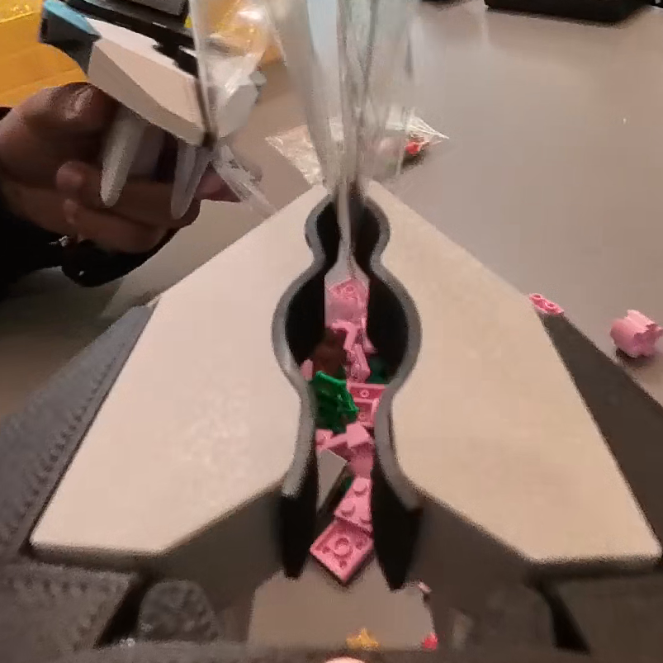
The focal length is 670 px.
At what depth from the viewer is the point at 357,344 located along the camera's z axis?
0.922 feet

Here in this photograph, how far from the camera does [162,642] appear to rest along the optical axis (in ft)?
0.201

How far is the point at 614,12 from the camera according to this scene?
462mm

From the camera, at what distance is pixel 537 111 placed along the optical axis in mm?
403

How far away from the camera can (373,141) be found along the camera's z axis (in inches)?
4.61

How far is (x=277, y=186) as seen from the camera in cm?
41.2
